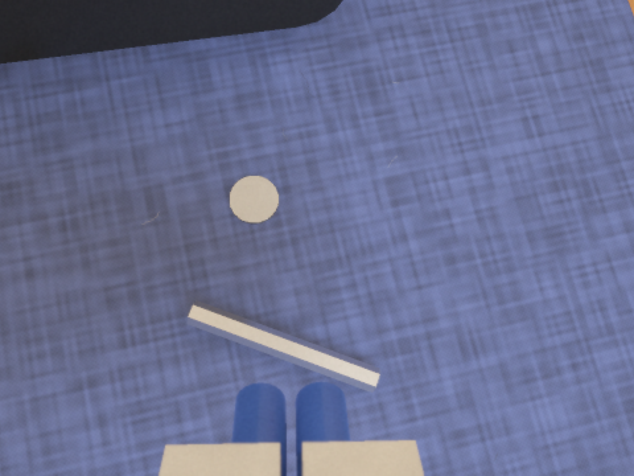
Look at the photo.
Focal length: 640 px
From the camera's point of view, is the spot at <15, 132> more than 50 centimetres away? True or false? false
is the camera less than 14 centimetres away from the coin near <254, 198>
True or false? false
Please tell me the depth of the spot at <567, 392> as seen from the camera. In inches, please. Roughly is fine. 10 inches
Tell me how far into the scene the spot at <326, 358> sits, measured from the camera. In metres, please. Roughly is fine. 0.24 metres
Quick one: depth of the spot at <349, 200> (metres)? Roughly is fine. 0.26 metres
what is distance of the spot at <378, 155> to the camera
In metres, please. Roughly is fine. 0.27 metres
